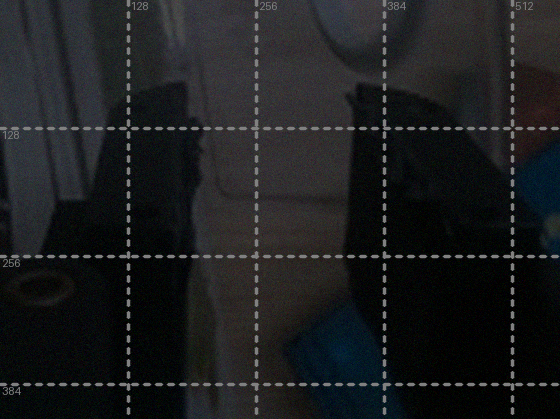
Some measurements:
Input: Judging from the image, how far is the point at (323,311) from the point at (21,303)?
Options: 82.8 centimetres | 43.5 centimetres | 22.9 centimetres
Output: 22.9 centimetres
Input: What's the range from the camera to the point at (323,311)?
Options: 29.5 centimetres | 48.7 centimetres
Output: 29.5 centimetres
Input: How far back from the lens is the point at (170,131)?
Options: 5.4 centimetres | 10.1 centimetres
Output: 10.1 centimetres
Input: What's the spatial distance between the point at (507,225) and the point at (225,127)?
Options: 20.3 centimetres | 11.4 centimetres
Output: 20.3 centimetres
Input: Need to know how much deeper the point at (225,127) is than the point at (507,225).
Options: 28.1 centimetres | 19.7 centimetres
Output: 19.7 centimetres
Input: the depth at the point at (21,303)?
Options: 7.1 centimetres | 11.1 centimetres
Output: 7.1 centimetres
